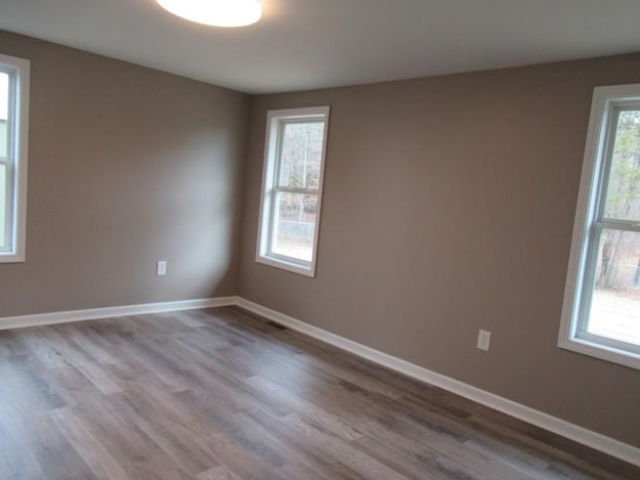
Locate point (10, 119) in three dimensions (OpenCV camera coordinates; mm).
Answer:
(-2282, -891, 3479)

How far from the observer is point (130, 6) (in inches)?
100

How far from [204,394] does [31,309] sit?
182 cm

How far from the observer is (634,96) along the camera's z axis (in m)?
2.48

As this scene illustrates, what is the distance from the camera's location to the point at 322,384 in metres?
3.13

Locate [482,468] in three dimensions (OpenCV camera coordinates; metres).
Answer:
(0.80, 1.13, 2.32)

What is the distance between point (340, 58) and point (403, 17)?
86 cm

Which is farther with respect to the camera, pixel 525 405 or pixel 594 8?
pixel 525 405

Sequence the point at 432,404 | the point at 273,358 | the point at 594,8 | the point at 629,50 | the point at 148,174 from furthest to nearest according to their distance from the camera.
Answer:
the point at 148,174 > the point at 273,358 > the point at 432,404 > the point at 629,50 > the point at 594,8

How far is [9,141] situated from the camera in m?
3.49

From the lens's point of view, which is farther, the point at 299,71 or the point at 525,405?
the point at 299,71

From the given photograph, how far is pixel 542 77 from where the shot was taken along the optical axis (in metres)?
2.81

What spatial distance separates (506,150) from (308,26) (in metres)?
1.44

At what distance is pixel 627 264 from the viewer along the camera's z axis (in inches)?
103

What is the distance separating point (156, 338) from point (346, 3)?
2774 millimetres

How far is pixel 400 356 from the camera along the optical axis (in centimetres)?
353

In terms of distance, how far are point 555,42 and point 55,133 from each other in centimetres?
344

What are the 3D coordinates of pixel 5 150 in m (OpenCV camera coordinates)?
(-2.33, -0.66, 3.49)

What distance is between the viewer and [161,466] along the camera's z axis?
207 cm

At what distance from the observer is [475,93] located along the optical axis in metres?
3.11

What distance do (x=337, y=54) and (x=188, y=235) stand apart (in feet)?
7.59

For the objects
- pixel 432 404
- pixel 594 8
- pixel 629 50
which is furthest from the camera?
pixel 432 404

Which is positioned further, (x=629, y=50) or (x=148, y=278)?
(x=148, y=278)
